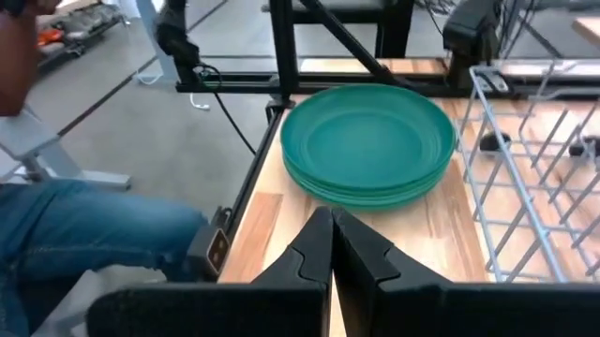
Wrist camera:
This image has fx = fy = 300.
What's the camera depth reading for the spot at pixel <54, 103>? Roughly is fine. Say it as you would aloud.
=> two hundred forty-four centimetres
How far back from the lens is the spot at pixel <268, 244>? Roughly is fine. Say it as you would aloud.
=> forty centimetres
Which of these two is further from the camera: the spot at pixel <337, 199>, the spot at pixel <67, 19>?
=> the spot at pixel <67, 19>
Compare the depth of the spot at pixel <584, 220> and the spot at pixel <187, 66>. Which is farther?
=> the spot at pixel <187, 66>
